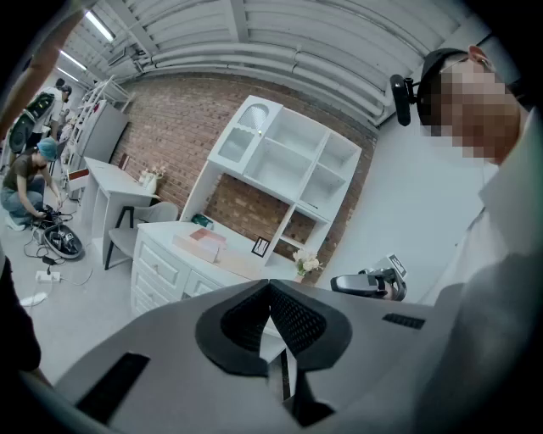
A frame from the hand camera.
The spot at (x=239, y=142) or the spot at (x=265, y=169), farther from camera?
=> the spot at (x=265, y=169)
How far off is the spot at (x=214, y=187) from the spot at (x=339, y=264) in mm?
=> 1347 mm
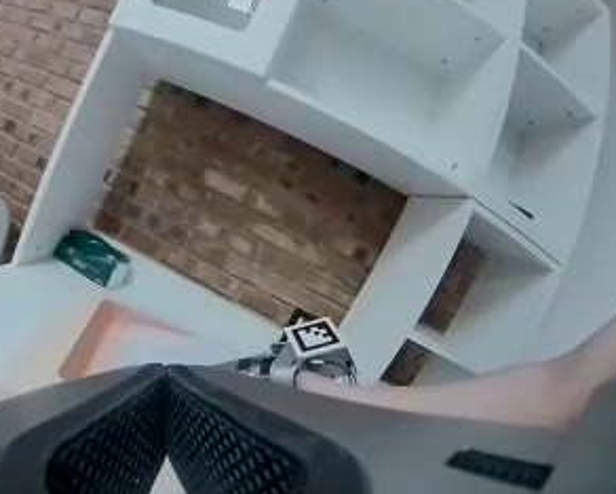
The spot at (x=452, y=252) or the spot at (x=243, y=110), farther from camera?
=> the spot at (x=243, y=110)
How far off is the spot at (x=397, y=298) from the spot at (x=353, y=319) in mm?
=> 148 mm
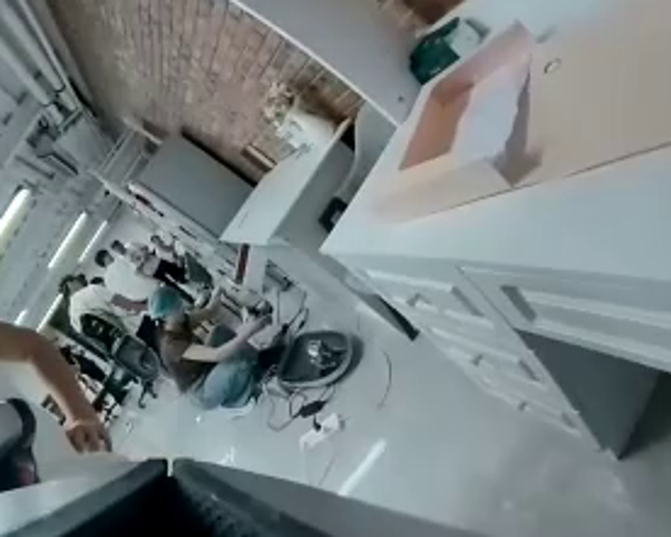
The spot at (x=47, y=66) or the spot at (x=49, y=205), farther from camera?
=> the spot at (x=49, y=205)
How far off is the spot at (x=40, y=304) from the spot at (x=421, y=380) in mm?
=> 4561 mm
